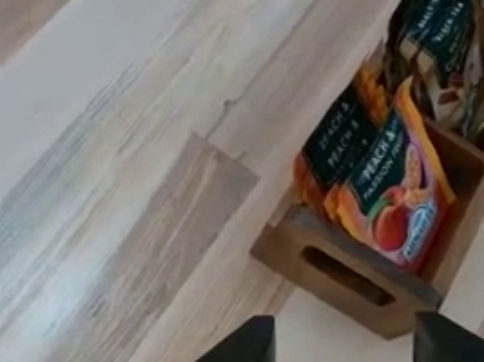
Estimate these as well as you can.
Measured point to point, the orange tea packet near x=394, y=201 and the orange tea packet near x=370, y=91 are 0.048 m apart.
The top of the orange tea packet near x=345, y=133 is 0.066 m above the work surface.
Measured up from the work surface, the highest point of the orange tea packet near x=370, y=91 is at 0.062 m.
